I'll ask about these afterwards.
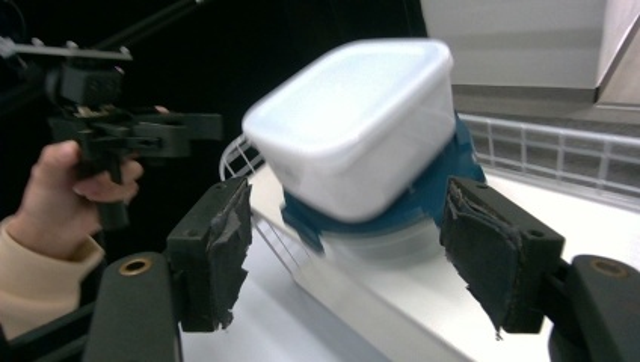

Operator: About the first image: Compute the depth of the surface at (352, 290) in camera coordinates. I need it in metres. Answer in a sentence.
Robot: The surface at (352, 290) appears at a camera distance of 0.472 m.
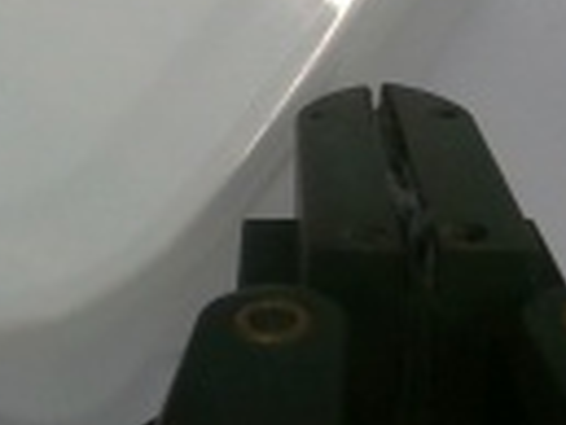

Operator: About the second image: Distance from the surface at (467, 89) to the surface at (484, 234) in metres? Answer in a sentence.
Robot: The Euclidean distance from the surface at (484, 234) to the surface at (467, 89) measures 0.084 m.
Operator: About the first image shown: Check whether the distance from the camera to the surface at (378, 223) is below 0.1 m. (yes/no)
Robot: No.
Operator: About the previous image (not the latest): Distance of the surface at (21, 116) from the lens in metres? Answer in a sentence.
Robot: The estimated depth of the surface at (21, 116) from the camera is 0.867 m.
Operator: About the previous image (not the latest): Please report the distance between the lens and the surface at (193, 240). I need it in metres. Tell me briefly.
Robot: The depth of the surface at (193, 240) is 0.069 m.
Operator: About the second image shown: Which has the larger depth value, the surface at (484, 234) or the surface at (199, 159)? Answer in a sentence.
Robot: Of the surface at (484, 234) and the surface at (199, 159), the camera is farther from the surface at (199, 159).
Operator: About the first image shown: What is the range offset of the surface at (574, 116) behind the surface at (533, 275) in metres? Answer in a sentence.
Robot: Depth-wise, the surface at (574, 116) exceeds the surface at (533, 275) by 1.425 m.
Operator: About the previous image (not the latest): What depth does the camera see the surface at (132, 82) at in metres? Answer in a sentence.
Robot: In camera coordinates, the surface at (132, 82) has a depth of 1.028 m.
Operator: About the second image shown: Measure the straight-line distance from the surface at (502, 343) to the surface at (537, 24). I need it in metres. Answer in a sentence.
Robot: The distance of the surface at (502, 343) from the surface at (537, 24) is about 0.098 m.
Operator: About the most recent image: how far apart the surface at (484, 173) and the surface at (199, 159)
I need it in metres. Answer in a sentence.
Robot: Measured point to point, the surface at (484, 173) and the surface at (199, 159) are 0.081 m apart.
